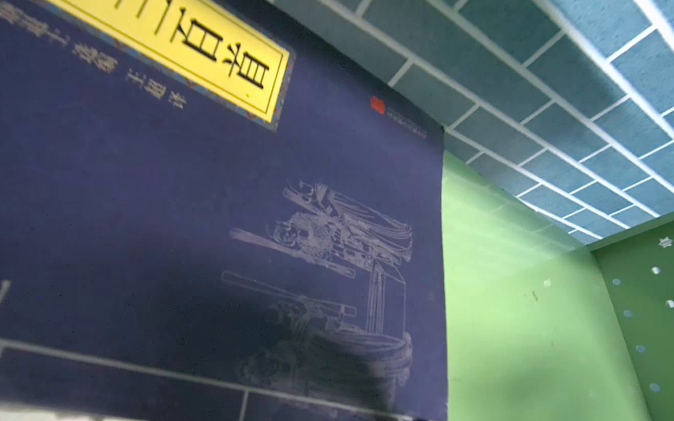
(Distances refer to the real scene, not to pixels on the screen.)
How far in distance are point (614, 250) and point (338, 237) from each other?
350mm

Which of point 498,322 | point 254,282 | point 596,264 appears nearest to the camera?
point 254,282

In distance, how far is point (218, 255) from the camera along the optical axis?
0.102m

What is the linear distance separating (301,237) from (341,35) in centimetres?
22.4

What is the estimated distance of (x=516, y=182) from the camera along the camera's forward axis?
0.466 m

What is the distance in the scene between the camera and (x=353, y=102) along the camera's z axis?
16.2cm

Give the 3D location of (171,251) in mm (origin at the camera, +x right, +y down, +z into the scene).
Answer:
(-47, 11, 95)

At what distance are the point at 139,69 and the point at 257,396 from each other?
10.1cm

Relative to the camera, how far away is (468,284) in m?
0.211

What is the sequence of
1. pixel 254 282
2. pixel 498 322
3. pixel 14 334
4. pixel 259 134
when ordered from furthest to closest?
1. pixel 498 322
2. pixel 259 134
3. pixel 254 282
4. pixel 14 334

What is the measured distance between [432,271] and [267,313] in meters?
0.078

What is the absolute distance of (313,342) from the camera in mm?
108

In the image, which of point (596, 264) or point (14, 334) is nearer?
point (14, 334)

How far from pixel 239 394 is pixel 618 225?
2.276 feet

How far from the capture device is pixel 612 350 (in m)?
0.293

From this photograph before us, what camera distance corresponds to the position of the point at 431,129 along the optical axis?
0.198 metres

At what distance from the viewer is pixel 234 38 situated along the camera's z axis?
13.6cm

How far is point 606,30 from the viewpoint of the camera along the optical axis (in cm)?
30.1

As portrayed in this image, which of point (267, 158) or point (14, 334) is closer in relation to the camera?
point (14, 334)

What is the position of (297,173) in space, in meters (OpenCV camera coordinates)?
(-0.015, -0.012, 0.129)

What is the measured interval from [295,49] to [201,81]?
0.048 meters

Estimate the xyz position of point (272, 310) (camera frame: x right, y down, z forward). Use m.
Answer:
(-0.020, 0.030, 0.105)

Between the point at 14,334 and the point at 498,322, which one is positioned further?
the point at 498,322
